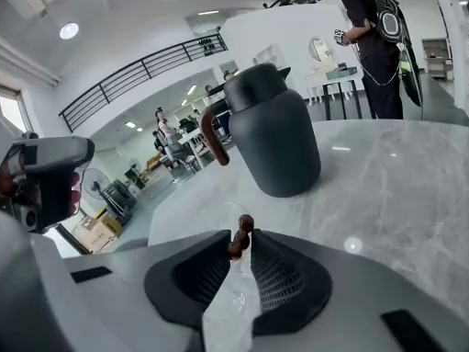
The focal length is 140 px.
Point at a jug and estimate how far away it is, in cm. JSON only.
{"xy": [270, 125], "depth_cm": 16.8}
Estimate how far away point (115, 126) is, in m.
3.54
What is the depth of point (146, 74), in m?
3.31
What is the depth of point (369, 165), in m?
0.20
